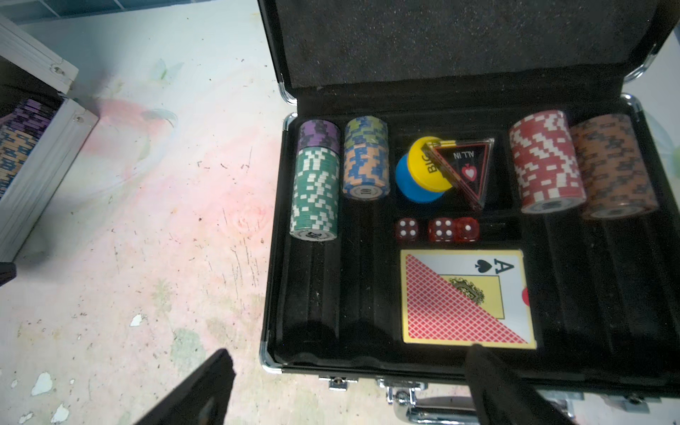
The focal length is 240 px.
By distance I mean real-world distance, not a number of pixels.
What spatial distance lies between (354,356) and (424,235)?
10.6 cm

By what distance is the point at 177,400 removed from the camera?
0.224 feet

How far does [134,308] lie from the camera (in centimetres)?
23.5

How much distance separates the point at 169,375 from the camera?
0.704 ft

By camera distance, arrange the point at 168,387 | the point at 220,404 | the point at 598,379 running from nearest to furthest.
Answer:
the point at 220,404, the point at 598,379, the point at 168,387

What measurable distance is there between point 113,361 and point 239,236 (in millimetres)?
157

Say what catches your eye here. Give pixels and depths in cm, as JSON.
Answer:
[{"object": "card deck", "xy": [467, 298], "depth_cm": 17.5}]

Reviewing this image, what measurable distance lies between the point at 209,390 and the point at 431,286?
0.15 meters

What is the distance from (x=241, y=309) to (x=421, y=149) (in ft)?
0.70

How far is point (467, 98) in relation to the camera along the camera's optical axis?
0.684 ft

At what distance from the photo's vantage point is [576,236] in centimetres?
18.9

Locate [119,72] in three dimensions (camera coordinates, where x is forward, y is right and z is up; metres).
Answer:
(0.326, -0.301, 0.182)

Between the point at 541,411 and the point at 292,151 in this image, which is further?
the point at 292,151

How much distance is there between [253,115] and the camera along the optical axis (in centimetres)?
27.9

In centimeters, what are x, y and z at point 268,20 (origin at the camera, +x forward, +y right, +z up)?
(18.5, -5.5, 14.1)

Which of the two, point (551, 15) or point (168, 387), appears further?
point (168, 387)

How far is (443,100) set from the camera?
210 mm

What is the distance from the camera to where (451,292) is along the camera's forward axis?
177mm
